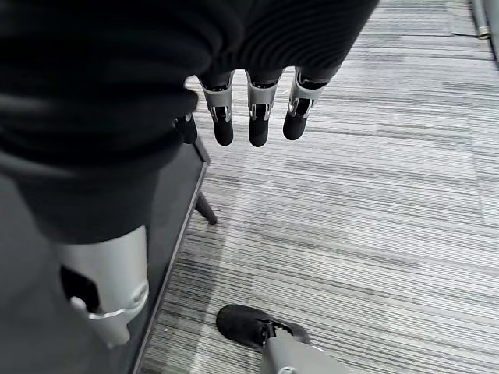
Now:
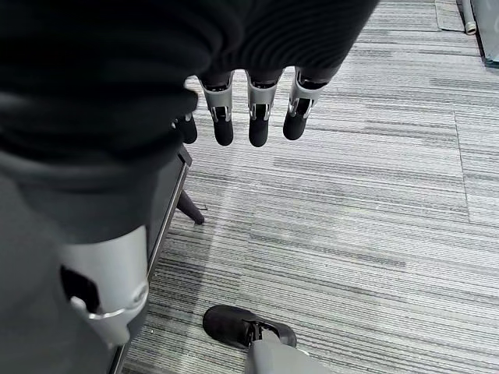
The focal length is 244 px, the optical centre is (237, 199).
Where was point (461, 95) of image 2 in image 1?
[473, 98]
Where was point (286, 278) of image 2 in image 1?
[299, 279]
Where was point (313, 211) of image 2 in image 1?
[325, 213]
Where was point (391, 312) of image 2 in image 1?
[404, 313]
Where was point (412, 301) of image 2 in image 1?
[426, 303]
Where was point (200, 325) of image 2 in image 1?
[214, 324]
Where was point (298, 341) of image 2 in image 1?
[311, 341]
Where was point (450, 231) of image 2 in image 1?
[463, 232]
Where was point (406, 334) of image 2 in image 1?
[420, 336]
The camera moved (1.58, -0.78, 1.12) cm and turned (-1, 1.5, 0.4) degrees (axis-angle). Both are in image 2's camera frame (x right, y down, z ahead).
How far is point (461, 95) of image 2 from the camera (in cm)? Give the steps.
Same point in image 1: (473, 98)
Lens distortion: small
With the camera's turn undone = (473, 98) rotated by (1, -1.5, -0.4) degrees = (462, 94)
Parallax in x = 462 - 461 = 1 px, too small to triangulate
Estimated depth ≈ 64.7 cm
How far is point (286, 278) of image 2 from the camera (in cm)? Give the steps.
Same point in image 1: (299, 279)
Lens distortion: small
With the camera's turn undone = (299, 279) rotated by (1, -1.5, -0.4) degrees = (292, 273)
Parallax in x = 292 - 286 = 6 px, too small to triangulate
Estimated depth ≈ 54.5 cm
